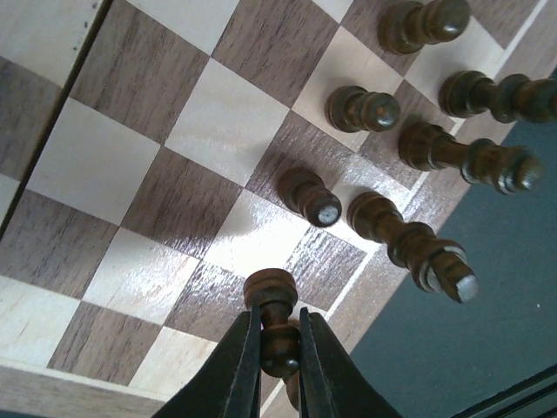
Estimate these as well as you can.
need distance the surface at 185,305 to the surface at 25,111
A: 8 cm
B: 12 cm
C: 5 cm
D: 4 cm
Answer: A
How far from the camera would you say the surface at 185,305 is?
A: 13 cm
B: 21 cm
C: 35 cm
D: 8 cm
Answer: A
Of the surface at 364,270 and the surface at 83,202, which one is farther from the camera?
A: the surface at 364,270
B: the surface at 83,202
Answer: A
